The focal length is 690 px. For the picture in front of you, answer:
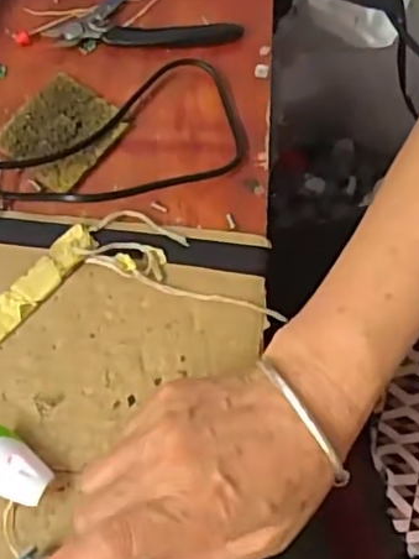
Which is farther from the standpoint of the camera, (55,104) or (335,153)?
(335,153)

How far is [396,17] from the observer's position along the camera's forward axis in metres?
0.520

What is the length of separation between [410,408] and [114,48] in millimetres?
282

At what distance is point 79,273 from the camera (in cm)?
37.0

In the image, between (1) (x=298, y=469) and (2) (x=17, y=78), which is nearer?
(1) (x=298, y=469)

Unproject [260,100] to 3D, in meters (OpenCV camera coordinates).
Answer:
(0.031, -0.111, 0.425)

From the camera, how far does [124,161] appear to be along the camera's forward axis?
1.322 ft

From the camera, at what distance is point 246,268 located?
0.379 meters

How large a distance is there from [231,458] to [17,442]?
10.7 centimetres

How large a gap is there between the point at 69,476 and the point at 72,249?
0.387 feet

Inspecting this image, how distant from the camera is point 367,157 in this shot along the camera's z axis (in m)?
0.998

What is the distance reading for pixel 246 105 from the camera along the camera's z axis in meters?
0.424

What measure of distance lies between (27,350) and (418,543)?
22.5cm

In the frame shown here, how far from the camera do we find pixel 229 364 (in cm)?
35.9

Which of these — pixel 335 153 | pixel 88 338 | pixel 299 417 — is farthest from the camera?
pixel 335 153

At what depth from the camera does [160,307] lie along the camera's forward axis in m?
0.367

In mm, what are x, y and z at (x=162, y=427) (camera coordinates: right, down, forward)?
(-21, 64, 306)

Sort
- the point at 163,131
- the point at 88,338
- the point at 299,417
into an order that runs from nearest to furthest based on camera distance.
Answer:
the point at 299,417 < the point at 88,338 < the point at 163,131

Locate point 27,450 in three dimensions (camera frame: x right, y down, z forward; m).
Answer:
(-0.087, 0.082, 0.330)

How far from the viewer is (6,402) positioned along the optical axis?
0.350 metres

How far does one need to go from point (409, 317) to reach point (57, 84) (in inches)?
9.96

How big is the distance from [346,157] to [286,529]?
2.514 feet

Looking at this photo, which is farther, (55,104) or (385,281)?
(55,104)
